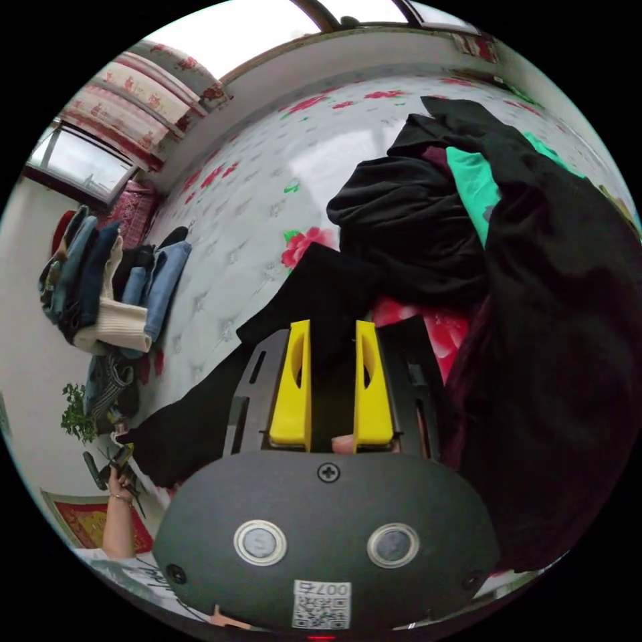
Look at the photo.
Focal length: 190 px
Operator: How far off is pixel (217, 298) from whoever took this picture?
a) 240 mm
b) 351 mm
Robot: b
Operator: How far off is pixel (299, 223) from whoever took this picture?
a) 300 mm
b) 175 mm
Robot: a
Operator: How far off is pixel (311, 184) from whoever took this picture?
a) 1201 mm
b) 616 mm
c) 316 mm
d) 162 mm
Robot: c
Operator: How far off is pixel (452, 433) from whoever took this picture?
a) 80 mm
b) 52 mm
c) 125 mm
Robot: c
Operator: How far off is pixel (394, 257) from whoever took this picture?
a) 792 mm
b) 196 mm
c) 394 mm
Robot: b
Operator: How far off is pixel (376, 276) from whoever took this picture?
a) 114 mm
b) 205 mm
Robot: b
